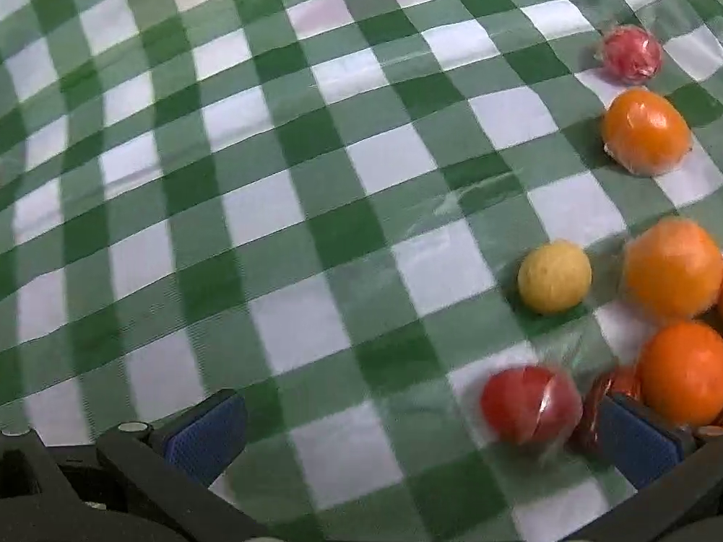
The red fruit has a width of 35 millimeters.
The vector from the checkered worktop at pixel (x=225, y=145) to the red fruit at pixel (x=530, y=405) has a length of 184 millimeters.
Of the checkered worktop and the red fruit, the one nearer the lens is the red fruit.
